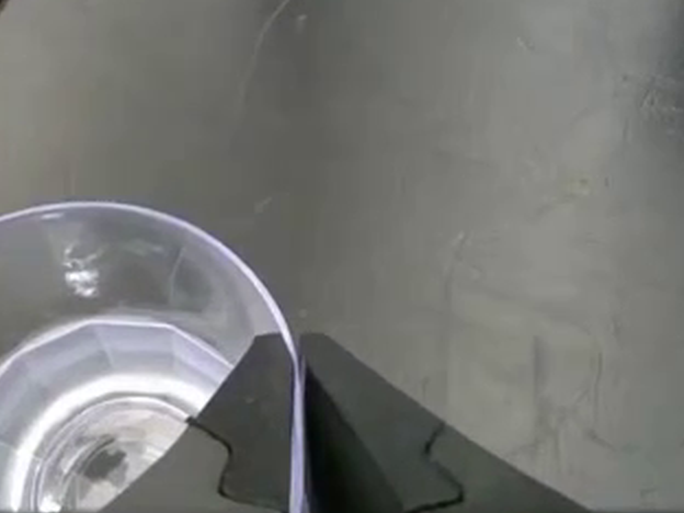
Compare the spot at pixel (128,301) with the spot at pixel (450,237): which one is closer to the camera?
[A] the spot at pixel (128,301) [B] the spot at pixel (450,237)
[A] the spot at pixel (128,301)

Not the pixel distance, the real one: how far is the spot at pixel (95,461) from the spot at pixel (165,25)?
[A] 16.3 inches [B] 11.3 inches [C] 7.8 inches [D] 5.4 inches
[C] 7.8 inches

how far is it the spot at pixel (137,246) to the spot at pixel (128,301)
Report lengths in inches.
0.6 inches

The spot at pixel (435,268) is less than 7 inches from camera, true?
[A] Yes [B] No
[B] No

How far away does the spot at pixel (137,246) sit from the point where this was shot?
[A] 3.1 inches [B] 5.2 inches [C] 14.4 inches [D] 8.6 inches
[B] 5.2 inches

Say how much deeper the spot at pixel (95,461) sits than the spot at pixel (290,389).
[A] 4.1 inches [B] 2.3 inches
[B] 2.3 inches

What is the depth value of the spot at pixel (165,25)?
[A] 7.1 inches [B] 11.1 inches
[B] 11.1 inches

